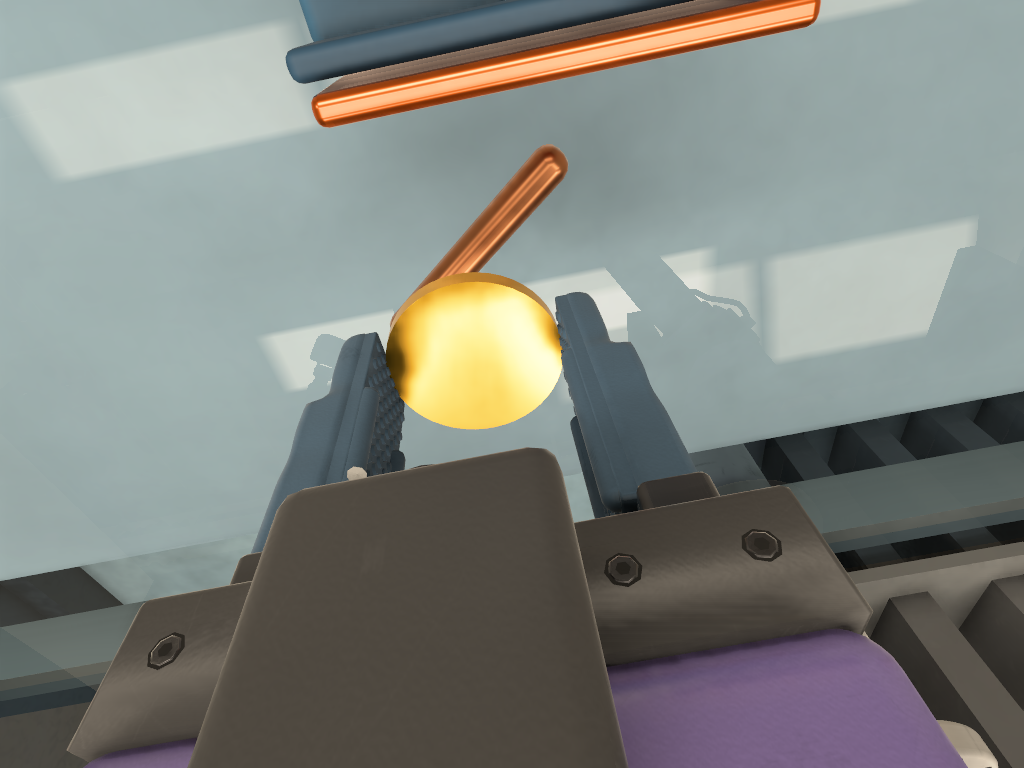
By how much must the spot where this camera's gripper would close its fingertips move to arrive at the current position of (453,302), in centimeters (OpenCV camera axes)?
(-0.5, -1.3, -1.6)

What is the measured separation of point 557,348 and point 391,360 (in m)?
0.048

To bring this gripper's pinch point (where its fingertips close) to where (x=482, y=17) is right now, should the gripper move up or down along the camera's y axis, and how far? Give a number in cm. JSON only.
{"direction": "up", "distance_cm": 8.3}

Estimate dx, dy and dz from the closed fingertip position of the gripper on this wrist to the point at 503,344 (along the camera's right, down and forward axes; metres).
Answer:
(0.009, -0.002, -0.007)

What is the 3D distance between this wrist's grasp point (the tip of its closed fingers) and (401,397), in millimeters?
26

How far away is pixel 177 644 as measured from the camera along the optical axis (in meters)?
0.069

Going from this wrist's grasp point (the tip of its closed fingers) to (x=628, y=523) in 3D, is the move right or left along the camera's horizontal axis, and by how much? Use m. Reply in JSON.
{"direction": "right", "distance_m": 0.027}

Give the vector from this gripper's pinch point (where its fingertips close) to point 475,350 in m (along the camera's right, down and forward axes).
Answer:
(0.000, 0.000, -0.006)

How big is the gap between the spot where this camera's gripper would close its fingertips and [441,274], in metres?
0.061

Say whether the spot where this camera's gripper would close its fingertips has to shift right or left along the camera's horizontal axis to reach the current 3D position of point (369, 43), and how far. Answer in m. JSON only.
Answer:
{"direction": "left", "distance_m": 0.025}

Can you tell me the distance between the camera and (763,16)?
128 mm

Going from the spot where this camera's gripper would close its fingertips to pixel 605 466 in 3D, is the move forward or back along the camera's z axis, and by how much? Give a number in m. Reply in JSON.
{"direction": "back", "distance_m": 0.062}

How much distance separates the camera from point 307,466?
107 mm

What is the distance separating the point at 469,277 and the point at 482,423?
0.163 feet

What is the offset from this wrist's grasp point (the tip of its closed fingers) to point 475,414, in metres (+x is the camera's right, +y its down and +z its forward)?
(-0.001, 0.019, 0.008)

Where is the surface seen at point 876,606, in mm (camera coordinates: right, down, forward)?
(584, 356, 835)

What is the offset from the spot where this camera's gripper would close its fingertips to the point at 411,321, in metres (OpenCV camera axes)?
(-0.017, -0.008, -0.014)

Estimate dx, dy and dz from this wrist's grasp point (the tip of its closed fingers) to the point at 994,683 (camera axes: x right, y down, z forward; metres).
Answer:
(0.669, 0.418, 0.553)

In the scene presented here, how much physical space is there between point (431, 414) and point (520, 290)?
0.050 metres

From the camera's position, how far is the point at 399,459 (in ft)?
0.458
